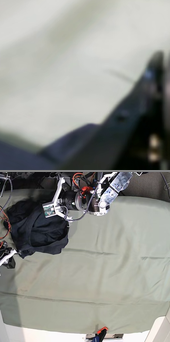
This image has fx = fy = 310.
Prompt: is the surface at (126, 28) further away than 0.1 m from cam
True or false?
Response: true

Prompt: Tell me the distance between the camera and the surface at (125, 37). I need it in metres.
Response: roughly 0.203 m

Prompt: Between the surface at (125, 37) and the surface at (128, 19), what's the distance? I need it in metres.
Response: roughly 0.013 m

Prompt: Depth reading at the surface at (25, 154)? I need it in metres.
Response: roughly 0.204 m

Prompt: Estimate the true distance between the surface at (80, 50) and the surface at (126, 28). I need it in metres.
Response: roughly 0.033 m

